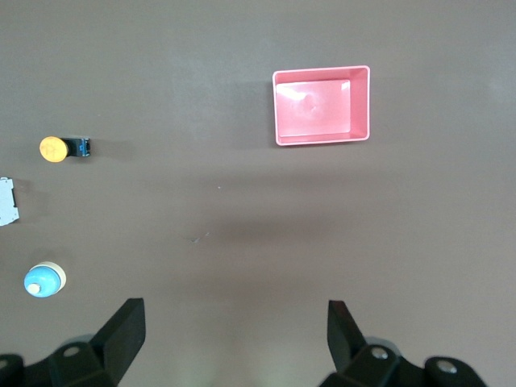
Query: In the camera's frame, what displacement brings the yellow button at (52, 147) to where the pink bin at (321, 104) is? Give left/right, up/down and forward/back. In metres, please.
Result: 0.414 m right, 0.083 m up and 0.069 m forward.
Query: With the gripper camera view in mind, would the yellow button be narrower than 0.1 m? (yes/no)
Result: Yes.
